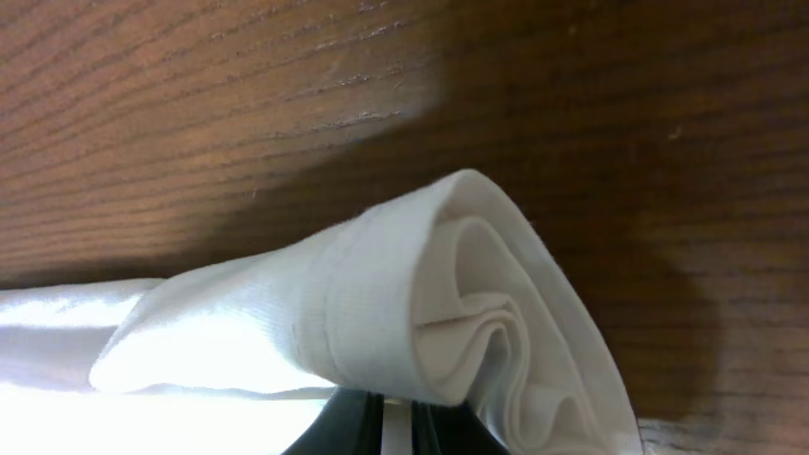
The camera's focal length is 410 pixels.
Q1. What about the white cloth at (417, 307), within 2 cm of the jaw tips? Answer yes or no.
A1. No

